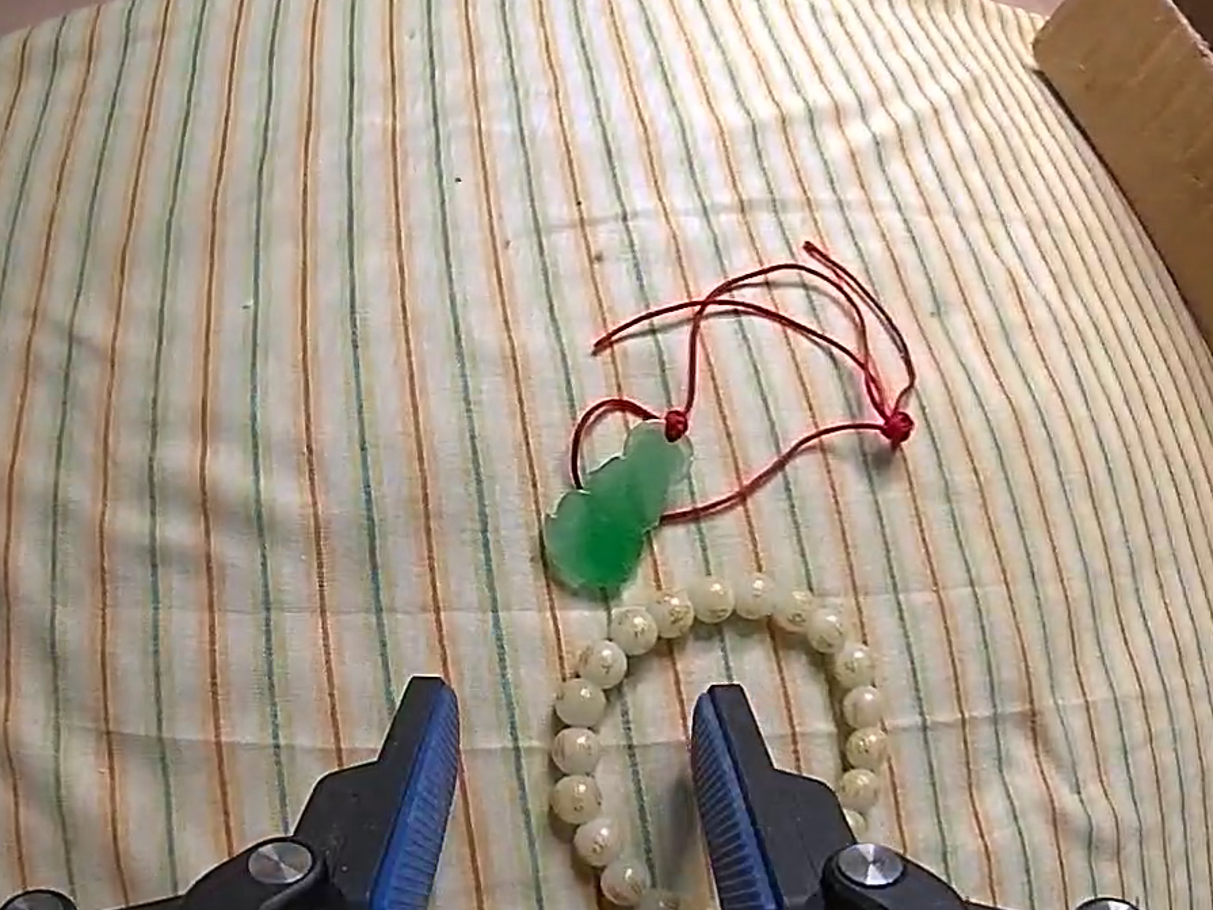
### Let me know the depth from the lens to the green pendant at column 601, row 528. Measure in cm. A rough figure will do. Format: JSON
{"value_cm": 14}

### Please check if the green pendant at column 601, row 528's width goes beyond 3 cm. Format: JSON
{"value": false}

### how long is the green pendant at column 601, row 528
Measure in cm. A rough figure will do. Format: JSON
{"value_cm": 3}

